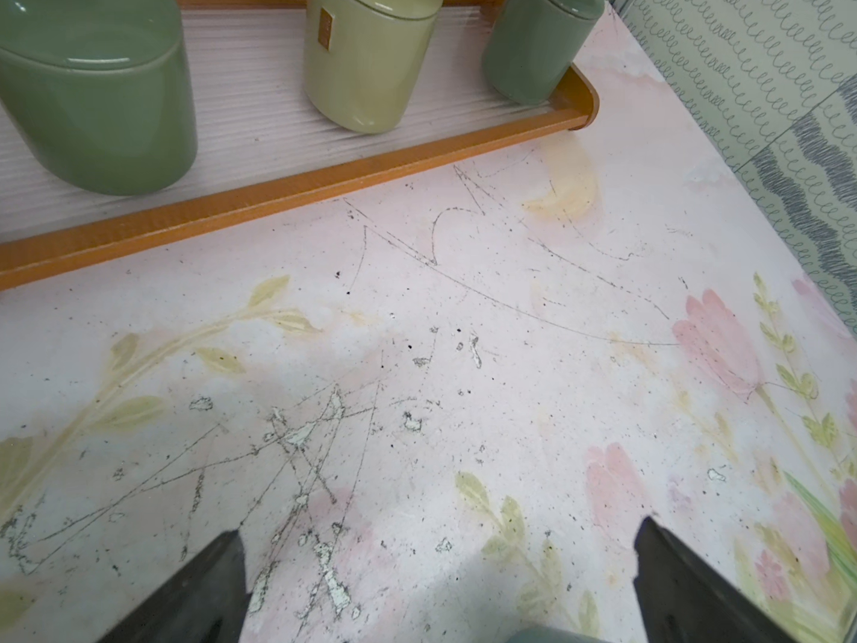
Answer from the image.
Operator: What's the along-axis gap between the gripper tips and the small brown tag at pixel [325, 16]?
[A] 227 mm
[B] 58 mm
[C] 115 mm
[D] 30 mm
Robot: [A] 227 mm
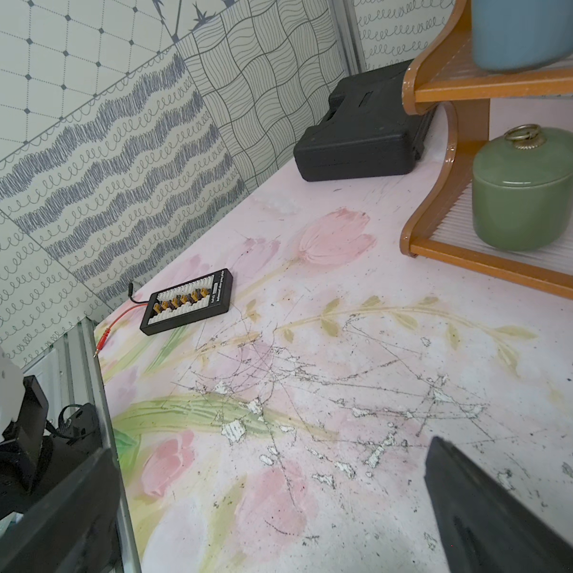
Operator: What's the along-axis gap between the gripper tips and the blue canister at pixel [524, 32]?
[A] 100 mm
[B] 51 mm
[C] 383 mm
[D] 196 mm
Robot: [D] 196 mm
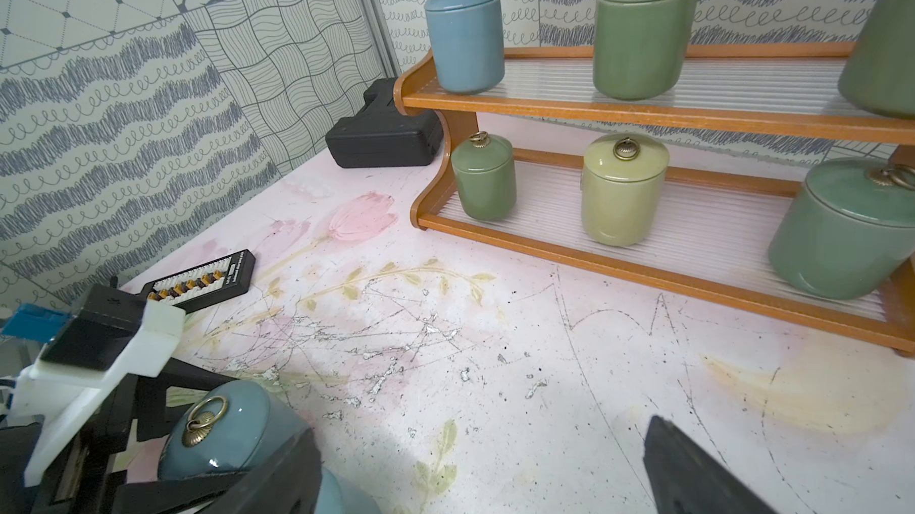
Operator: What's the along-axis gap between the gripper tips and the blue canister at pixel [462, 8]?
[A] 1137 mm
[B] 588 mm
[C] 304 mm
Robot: [C] 304 mm
